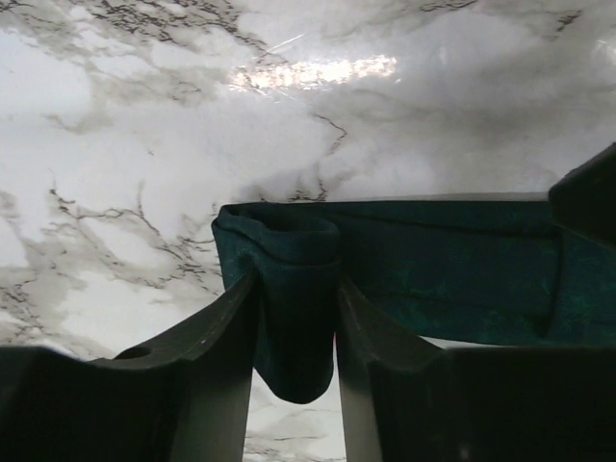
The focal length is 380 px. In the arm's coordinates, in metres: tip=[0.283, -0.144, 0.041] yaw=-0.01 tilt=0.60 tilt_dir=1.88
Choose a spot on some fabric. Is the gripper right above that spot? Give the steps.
Fabric: pixel (477, 271)
Going straight down, the gripper lands at: (294, 283)
Offset right in the image ≈ 0.071 m
Offset up in the image ≈ 0.003 m
Image right, in the arm's axes = (cos(yaw), sin(yaw)) = (cos(-0.01), sin(-0.01)) = (1.000, -0.010)
Image up, in the arm's axes = (-sin(yaw), cos(yaw)) = (0.010, 1.000)
Move = offset right × image right + offset up × image up = 0.071 × (1.000, -0.010) + 0.003 × (0.010, 1.000) = (0.071, 0.002) m
Target = tip + move = (0.283, -0.144) + (0.071, 0.002) = (0.354, -0.142) m
Length of the move = √(0.071² + 0.002²) = 0.071 m
Lined up (within 0.02 m)? 0.071 ≥ 0.02, so no
